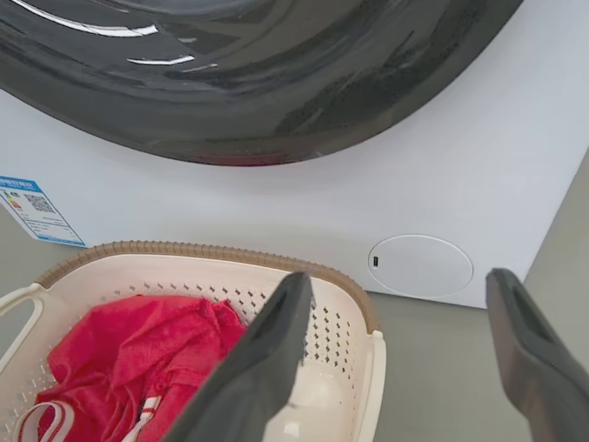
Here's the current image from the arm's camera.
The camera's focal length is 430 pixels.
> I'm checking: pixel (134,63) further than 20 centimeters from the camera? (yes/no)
yes
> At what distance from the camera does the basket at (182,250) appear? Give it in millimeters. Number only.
411
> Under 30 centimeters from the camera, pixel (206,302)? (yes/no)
no
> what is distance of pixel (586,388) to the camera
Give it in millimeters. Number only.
62
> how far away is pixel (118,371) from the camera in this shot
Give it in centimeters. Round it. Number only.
40
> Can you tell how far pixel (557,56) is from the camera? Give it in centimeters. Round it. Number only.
22
